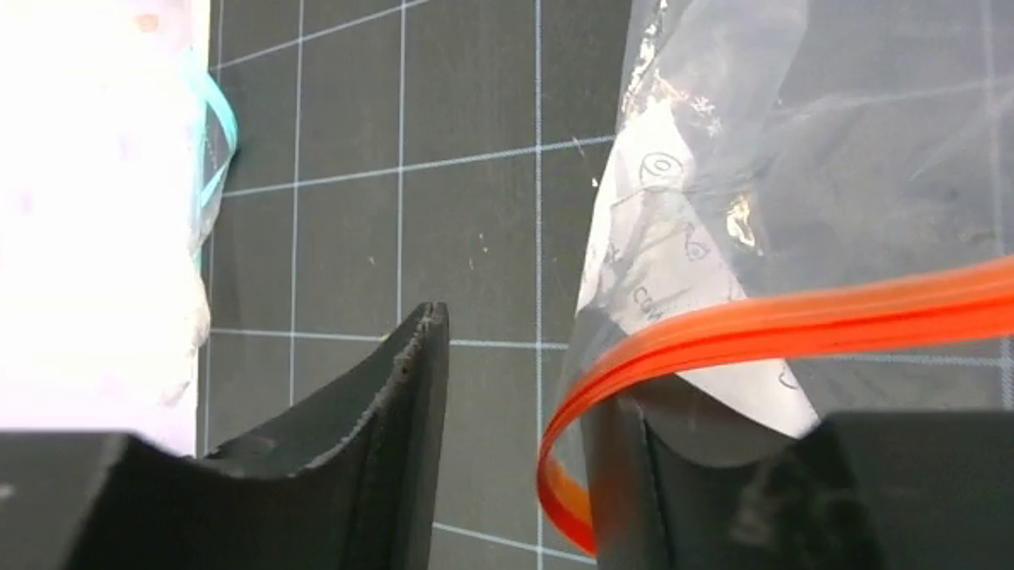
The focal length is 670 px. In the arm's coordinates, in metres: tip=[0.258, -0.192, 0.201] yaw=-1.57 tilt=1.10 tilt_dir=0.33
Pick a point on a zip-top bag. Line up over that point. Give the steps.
Zip-top bag: at (832, 89)
Spot straight below the gripper: (731, 330)
Offset right in the image ≈ 0.050 m
Offset up in the image ≈ 0.103 m
Image right, in the arm's axes = (cos(yaw), sin(yaw)) = (cos(-1.57), sin(-1.57)) = (0.001, -1.000)
Image up, in the arm's axes = (-sin(yaw), cos(yaw)) = (1.000, 0.001)
Move = offset right × image right + offset up × image up = 0.050 × (0.001, -1.000) + 0.103 × (1.000, 0.001) = (0.103, -0.050) m
Target = tip + move = (0.258, -0.192) + (0.103, -0.050) = (0.361, -0.242) m
Length of the move = √(0.103² + (-0.050)²) = 0.114 m
Lined up before moving (within 0.02 m)? 0.114 ≥ 0.02, so no
